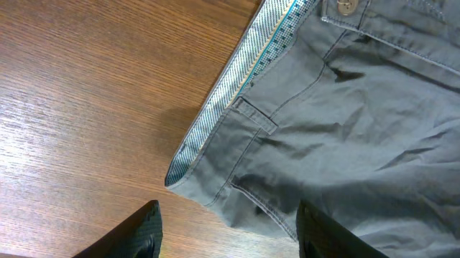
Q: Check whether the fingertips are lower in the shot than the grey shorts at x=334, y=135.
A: Yes.
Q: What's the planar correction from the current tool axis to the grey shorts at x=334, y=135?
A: Right by 97 mm; down by 28 mm.
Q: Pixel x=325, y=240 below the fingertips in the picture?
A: Yes.
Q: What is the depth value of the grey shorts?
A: Approx. 216 mm.
